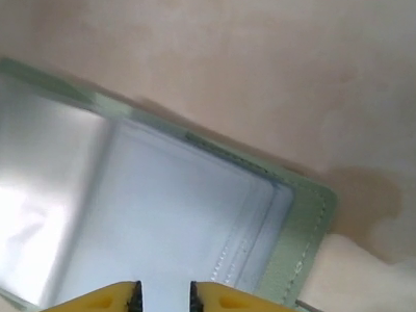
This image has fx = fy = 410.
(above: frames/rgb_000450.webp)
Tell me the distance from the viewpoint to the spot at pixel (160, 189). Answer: 0.151 metres.
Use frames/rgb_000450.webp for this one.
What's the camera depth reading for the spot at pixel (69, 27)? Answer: 0.173 metres.
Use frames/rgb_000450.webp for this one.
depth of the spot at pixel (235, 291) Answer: 0.085 metres.
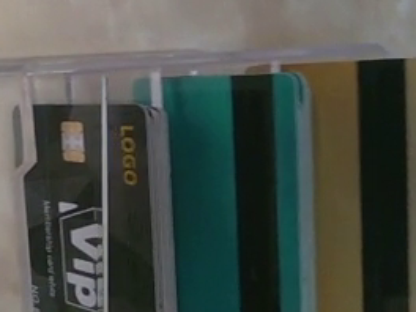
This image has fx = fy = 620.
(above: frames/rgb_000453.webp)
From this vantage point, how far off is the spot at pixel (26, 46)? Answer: 0.186 metres.
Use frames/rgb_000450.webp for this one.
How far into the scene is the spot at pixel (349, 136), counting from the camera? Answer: 0.140 metres.
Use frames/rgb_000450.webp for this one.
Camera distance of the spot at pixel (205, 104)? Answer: 0.155 metres.
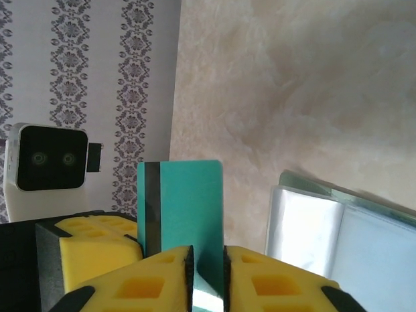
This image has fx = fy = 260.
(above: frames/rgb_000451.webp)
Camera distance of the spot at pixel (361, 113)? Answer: 0.182 metres.
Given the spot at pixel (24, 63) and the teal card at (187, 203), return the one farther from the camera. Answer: The spot at pixel (24, 63).
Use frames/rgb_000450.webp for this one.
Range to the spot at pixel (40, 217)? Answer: 0.168 metres.
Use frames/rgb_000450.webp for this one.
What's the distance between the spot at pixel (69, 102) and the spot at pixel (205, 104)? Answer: 0.060 metres.
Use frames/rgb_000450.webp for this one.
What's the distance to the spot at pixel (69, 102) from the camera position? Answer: 0.169 metres.
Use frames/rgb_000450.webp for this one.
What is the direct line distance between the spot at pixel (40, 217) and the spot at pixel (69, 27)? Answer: 0.084 metres.
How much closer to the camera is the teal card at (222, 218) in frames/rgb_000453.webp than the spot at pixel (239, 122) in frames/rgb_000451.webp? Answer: 0.157 metres.
